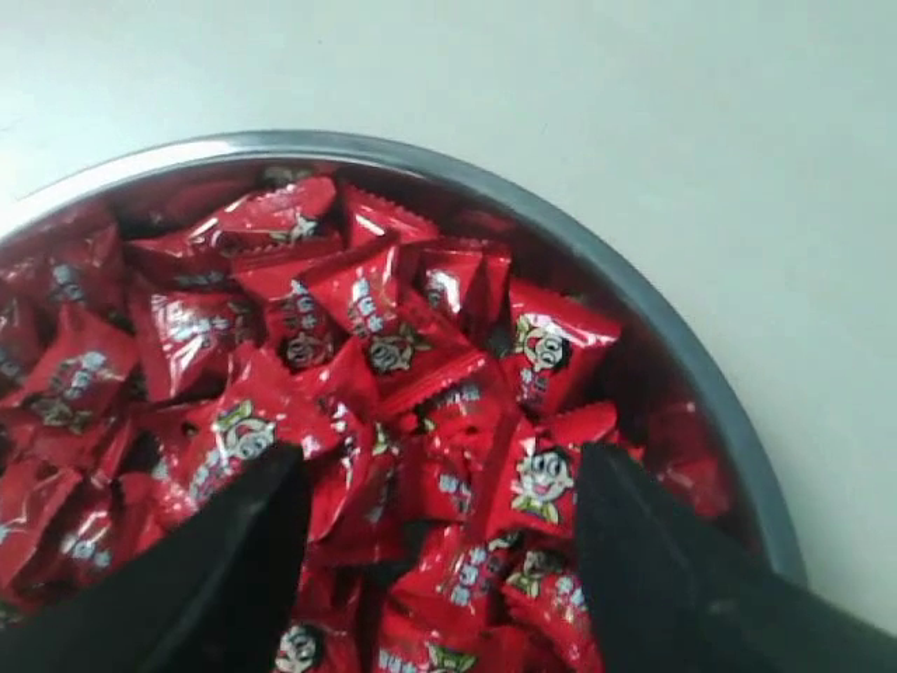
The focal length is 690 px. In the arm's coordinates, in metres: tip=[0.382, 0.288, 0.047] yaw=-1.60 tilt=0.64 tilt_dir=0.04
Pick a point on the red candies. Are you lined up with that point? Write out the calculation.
Red candies: pixel (391, 345)
Going straight down, the gripper lands at: (450, 495)
Offset right in the image ≈ -0.015 m
Offset up in the image ≈ 0.036 m
Image right, in the arm's axes = (cos(yaw), sin(yaw)) = (cos(-1.60), sin(-1.60)) = (-0.029, -1.000)
Image up, in the arm's axes = (-sin(yaw), cos(yaw)) = (1.000, -0.029)
Move = offset right × image right + offset up × image up = -0.015 × (-0.029, -1.000) + 0.036 × (1.000, -0.029) = (0.036, 0.014) m
Target = tip + move = (0.382, 0.288) + (0.036, 0.014) = (0.418, 0.302) m
Distance to move = √(0.036² + 0.014²) = 0.039 m
Lined up (within 0.02 m)? 0.039 ≥ 0.02, so no
